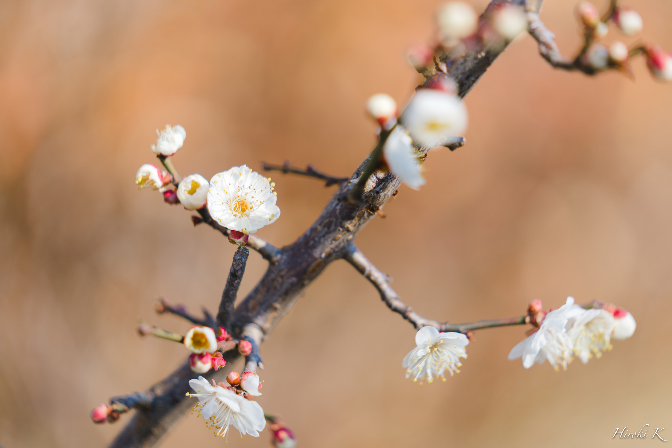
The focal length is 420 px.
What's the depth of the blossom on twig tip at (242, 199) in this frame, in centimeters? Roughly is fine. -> 12cm
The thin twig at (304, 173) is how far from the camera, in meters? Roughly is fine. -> 0.16m
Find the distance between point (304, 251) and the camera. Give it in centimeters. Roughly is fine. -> 13cm
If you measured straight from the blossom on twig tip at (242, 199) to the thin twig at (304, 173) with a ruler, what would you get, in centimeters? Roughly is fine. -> 4cm
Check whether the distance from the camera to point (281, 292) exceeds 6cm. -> yes
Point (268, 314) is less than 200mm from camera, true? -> yes
